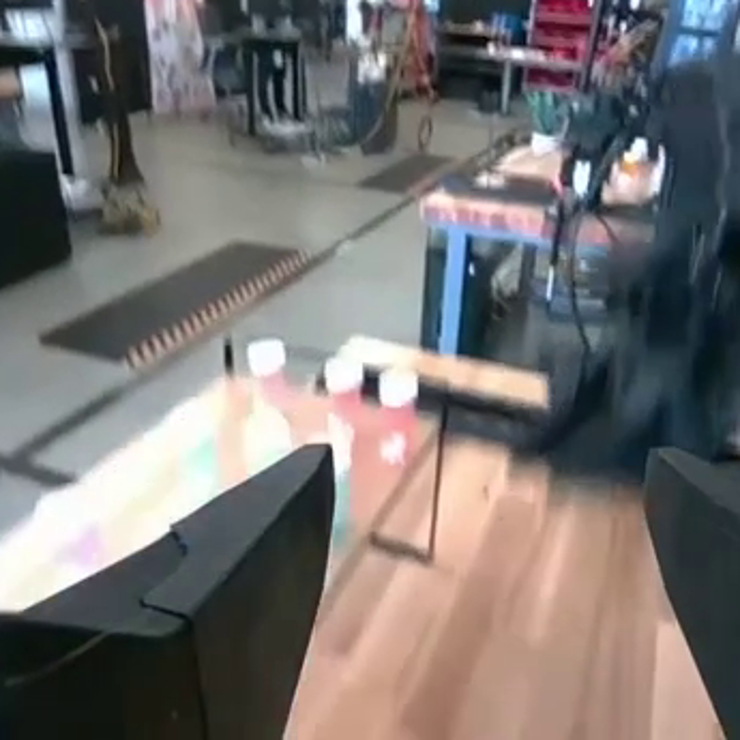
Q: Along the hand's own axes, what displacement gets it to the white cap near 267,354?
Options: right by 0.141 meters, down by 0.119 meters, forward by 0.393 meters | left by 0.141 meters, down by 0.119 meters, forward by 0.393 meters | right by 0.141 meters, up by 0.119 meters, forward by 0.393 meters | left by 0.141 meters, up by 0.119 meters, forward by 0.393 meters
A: left by 0.141 meters, down by 0.119 meters, forward by 0.393 meters
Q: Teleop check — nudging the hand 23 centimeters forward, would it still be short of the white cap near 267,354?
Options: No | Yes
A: Yes
